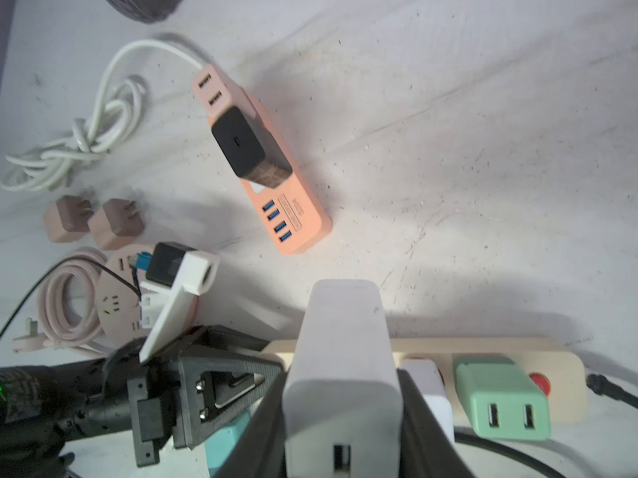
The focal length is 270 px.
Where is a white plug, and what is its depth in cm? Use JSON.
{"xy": [342, 322], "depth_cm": 9.3}
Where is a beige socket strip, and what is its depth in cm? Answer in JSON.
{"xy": [499, 345], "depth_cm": 20.5}
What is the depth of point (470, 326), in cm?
23.0
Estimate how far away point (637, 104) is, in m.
0.208
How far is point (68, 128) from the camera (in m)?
0.362
